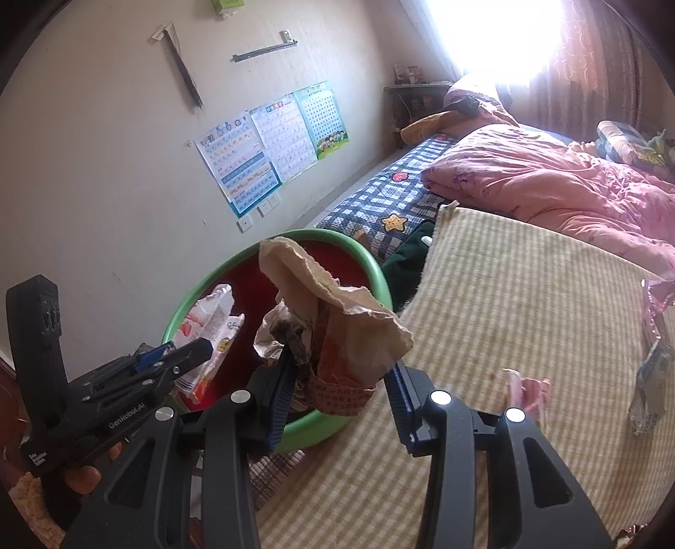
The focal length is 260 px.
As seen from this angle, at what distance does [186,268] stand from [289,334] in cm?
153.0

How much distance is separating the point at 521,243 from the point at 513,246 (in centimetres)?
1.6

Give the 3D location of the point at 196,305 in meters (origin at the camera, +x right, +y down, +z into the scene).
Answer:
(-0.119, 0.017, 0.195)

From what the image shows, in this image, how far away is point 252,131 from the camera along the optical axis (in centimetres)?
134.9

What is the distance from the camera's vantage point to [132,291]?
111.8 centimetres

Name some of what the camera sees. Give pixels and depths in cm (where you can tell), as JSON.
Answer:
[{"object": "yellow checked mat", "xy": [527, 296], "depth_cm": 21.6}, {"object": "crumpled brown paper bag", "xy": [338, 321], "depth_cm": 8.9}, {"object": "bin", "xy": [376, 270], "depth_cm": 22.7}, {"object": "pink wrapper", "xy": [527, 389], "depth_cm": 14.2}, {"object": "crumpled packet", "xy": [649, 380]}]

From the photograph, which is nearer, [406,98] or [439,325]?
[439,325]

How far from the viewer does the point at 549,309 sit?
0.20m

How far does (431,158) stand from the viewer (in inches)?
46.04

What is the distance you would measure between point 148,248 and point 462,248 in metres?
1.46

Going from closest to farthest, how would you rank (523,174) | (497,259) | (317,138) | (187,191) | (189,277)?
(497,259), (523,174), (187,191), (189,277), (317,138)

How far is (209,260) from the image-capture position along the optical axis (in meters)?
1.46

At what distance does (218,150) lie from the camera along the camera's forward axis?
1239mm

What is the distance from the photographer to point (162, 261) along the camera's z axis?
1.22m

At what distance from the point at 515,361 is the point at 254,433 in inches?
8.56

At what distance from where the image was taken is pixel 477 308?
229 millimetres

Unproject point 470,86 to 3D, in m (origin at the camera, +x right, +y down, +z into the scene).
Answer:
(1.095, -1.639, 1.454)

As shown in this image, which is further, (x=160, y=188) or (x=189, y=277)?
(x=189, y=277)
